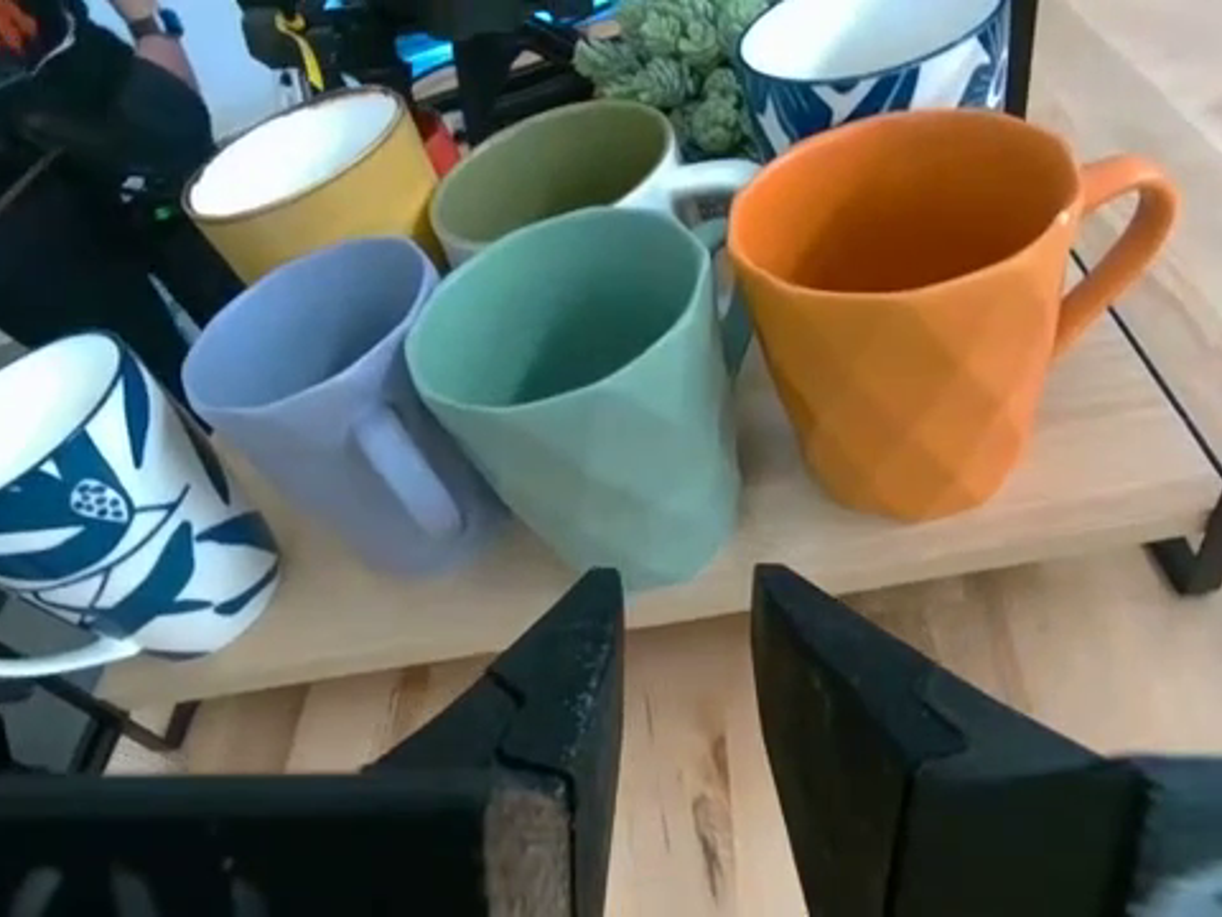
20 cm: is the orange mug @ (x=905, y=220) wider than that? No
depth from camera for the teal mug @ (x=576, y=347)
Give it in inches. Depth: 11.0 in.
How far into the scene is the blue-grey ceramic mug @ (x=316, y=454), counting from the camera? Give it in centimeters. That's 24.9 cm.
